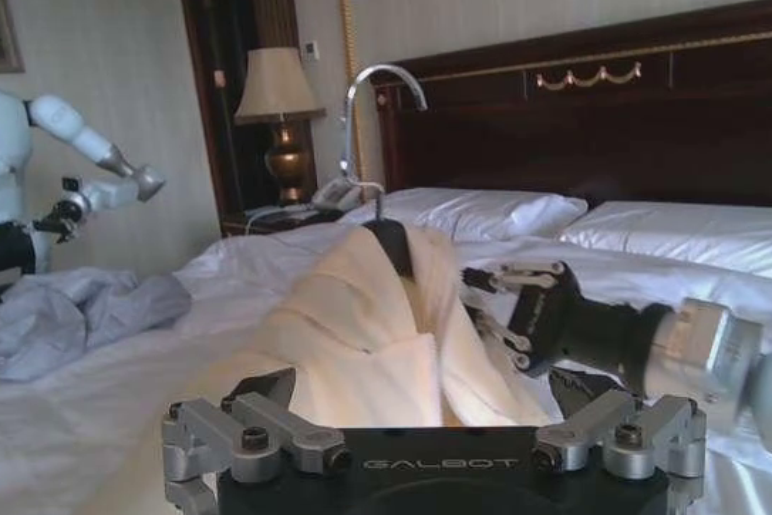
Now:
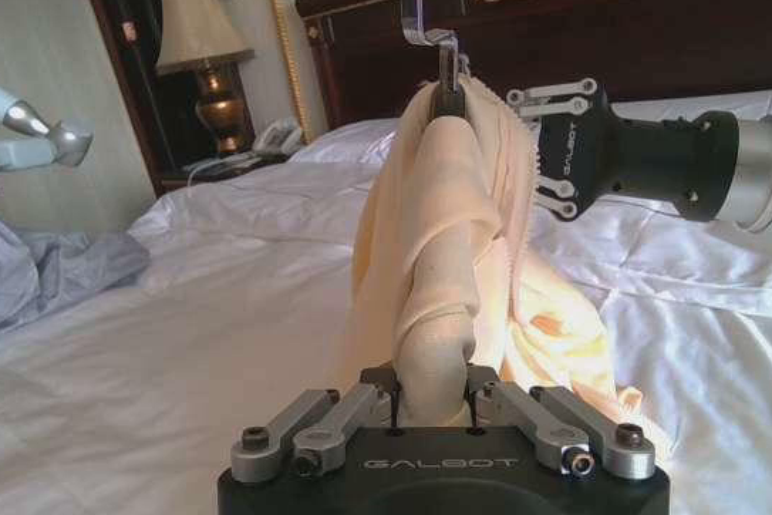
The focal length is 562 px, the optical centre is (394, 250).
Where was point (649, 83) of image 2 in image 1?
[704, 185]
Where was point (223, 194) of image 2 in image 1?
[271, 248]
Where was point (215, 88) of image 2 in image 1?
[285, 141]
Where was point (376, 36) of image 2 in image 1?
[440, 109]
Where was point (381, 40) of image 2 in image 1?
[446, 113]
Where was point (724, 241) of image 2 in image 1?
hidden
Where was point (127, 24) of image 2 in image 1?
[218, 72]
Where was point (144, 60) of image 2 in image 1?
[228, 105]
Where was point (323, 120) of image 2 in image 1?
[382, 181]
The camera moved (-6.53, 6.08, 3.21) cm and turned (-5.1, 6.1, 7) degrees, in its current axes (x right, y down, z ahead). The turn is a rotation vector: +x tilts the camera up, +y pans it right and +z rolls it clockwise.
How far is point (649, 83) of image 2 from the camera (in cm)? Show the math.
Same point in image 1: (704, 185)
Lens distortion: small
Corrected for the turn = (704, 185) rotated by (5.1, -6.1, -7) degrees = (622, 106)
Disparity in x = 622 − 649 = -27 px
Pixels from centre = 622 − 394 = 228 px
Depth = (focal length × move right − pixels from centre × move ahead) / disparity = (562 × (-6.53) − 228 × 3.21) / (-27) = (-3669.86 − 731.88) / (-27) = -4401.74 / (-27) = 163.0 cm
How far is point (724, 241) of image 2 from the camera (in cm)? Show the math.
Same point in image 1: hidden, so can't triangulate
Depth ≈ 77.0 cm
